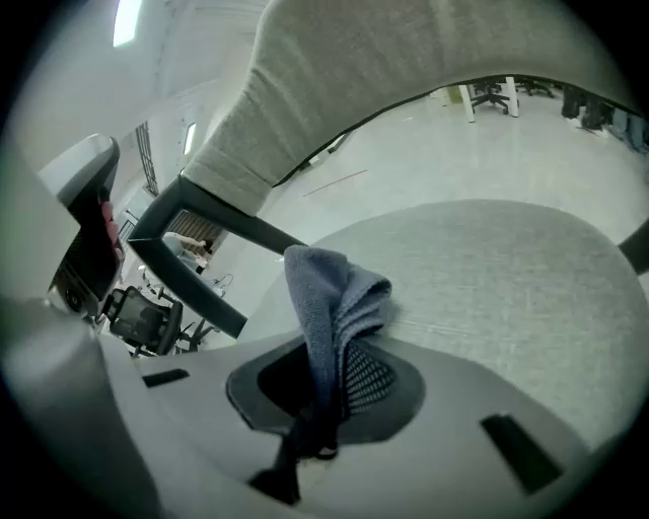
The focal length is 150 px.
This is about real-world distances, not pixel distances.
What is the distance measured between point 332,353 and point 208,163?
0.791 ft

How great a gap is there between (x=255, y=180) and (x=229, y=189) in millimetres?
36

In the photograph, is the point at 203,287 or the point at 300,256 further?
the point at 203,287

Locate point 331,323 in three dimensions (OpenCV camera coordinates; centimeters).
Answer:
(0.1, 4.3, 8.8)

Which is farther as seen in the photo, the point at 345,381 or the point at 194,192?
the point at 194,192

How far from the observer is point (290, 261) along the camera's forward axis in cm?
9.7

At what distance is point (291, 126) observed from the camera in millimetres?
166

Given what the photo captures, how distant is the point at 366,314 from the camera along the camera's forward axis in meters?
0.095

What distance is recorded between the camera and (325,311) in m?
0.089

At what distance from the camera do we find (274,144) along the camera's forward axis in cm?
17.4

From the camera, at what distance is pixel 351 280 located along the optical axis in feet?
0.335

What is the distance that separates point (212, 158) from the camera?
14.8cm

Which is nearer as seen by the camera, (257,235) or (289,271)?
(289,271)

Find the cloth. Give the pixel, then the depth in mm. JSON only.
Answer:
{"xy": [330, 304], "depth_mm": 93}

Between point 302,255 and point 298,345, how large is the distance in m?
0.054

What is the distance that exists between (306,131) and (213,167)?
0.131m

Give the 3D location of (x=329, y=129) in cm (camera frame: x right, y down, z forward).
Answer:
(0.0, -16.5, 17.1)

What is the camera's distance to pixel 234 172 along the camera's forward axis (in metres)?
0.168
